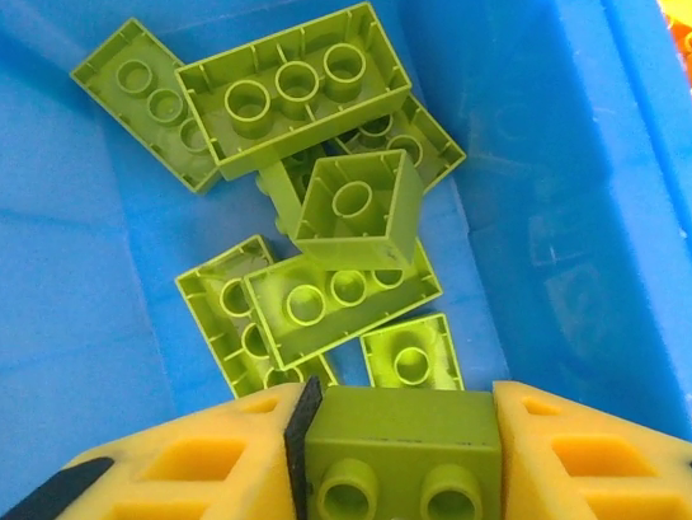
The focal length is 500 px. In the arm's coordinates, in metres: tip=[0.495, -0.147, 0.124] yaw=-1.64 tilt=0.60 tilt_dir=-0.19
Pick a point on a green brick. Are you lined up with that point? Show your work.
Green brick: at (406, 464)
Going straight down, the gripper lands at: (399, 410)
Error right in the image ≈ 0.000 m
Error up in the image ≈ -0.004 m
Image right, in the arm's axes = (cos(yaw), sin(yaw)) = (cos(-1.64), sin(-1.64)) = (-0.069, -0.998)
Image up, in the arm's axes = (-sin(yaw), cos(yaw)) = (0.998, -0.069)
Move = error right · image right + error up · image up = 0.000 · (-0.069, -0.998) + (-0.004) · (0.998, -0.069) = (-0.004, 0.000) m
New position = tip + move = (0.495, -0.147) + (-0.004, 0.000) = (0.491, -0.147) m
Length of the move = √((-0.004)² + 0.000²) = 0.004 m
Lined up (within 0.02 m)? 0.004 < 0.02, so yes
